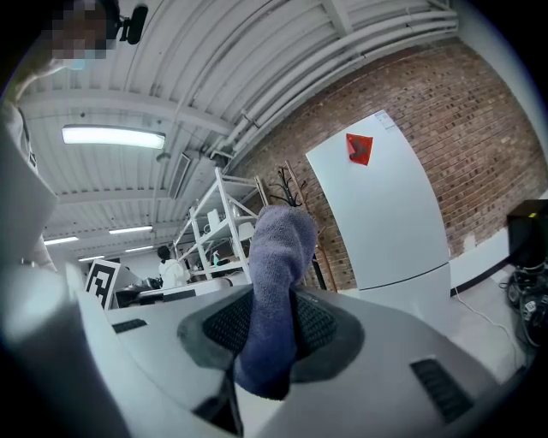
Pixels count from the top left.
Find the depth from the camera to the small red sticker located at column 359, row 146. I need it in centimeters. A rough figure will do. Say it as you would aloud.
fifty-three centimetres
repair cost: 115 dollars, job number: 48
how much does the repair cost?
115 dollars
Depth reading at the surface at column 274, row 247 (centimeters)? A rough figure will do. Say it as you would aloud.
ten centimetres
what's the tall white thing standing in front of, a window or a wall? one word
wall
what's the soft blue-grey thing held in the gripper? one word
cloth
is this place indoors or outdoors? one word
indoors
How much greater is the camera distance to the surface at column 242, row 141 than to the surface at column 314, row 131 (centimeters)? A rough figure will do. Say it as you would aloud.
thirty-two centimetres
